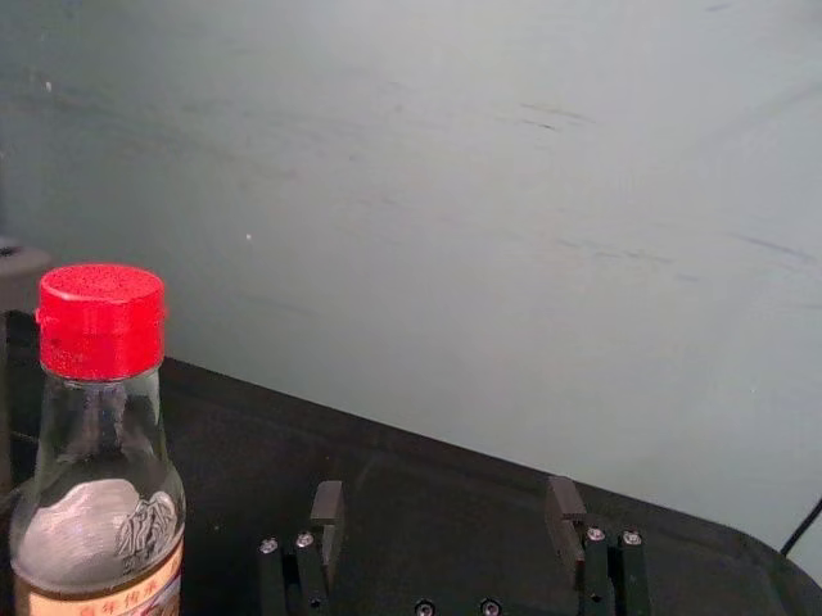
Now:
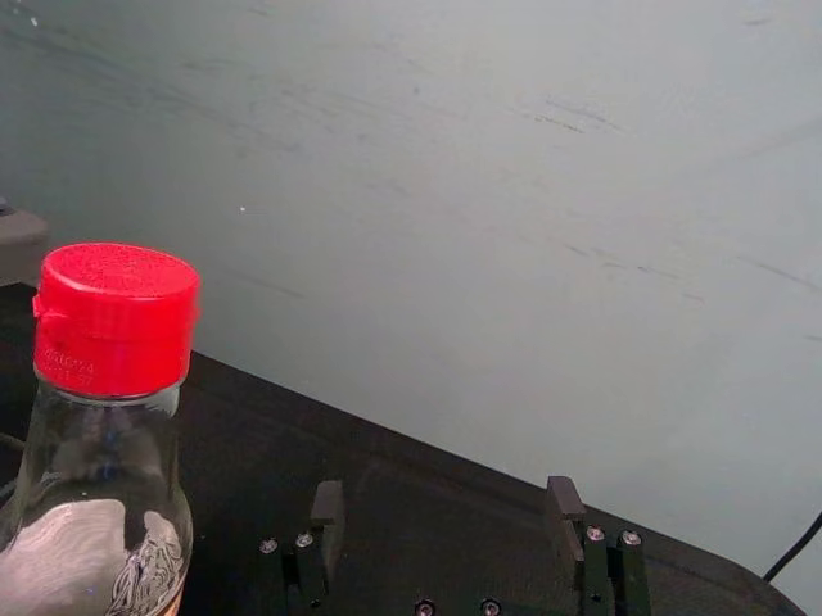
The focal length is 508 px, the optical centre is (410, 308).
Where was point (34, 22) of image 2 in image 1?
[48, 86]
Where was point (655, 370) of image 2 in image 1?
[662, 355]
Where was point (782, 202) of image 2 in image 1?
[768, 177]
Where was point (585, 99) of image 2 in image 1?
[561, 99]
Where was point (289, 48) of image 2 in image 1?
[278, 82]
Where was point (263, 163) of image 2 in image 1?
[264, 192]
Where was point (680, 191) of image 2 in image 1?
[664, 177]
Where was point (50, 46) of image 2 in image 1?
[63, 106]
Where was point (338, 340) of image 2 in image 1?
[349, 354]
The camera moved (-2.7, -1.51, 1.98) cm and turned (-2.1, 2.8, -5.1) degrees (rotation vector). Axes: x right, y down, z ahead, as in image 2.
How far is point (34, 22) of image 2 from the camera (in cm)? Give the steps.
Same point in image 1: (48, 86)
Lens distortion: small
Corrected for the turn = (48, 86) rotated by (2.1, -2.8, 5.1) degrees = (26, 20)
Disparity in x = 26 - 34 = -8 px, too small to triangulate
Depth ≈ 65.0 cm
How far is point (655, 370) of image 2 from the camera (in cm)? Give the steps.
Same point in image 1: (662, 355)
Lens distortion: small
Corrected for the turn = (662, 355) rotated by (2.1, -2.8, 5.1) degrees = (627, 356)
Disparity in x = 627 - 655 = -28 px
Pixels from centre = 627 - 410 = 217 px
Depth = (focal length · move right - pixels from centre · move ahead) / disparity = (508 · (-2.7) - 217 · 1.98) / (-28) = (-1371.6 - 429.66) / (-28) = -1801.26 / (-28) = 64.3 cm
